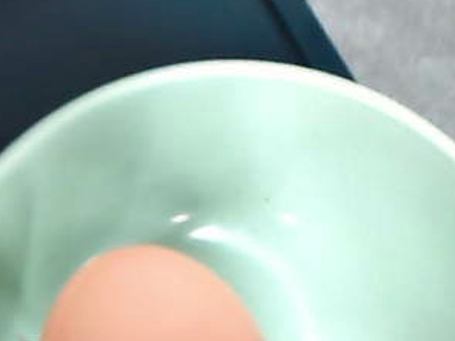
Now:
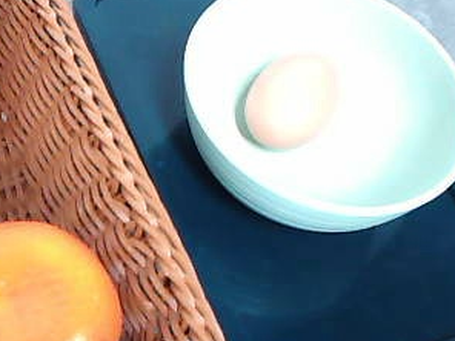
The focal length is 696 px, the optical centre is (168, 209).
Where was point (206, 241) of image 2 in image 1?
out of view
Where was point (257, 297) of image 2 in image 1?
out of view
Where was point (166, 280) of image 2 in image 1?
out of view
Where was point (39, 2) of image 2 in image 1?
out of view
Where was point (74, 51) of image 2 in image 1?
out of view
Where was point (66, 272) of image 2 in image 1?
out of view
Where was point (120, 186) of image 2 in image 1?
out of view
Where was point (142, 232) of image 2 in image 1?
out of view
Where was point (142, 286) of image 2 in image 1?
out of view
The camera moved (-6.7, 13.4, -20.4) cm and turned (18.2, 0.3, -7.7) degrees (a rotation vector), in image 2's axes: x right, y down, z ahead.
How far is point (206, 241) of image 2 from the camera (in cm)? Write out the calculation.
Match in image 1: out of view, so can't triangulate
Depth by eye ~ 33.9 cm
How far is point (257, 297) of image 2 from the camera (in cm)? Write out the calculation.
Match in image 1: out of view, so can't triangulate
Depth by eye ~ 32.8 cm
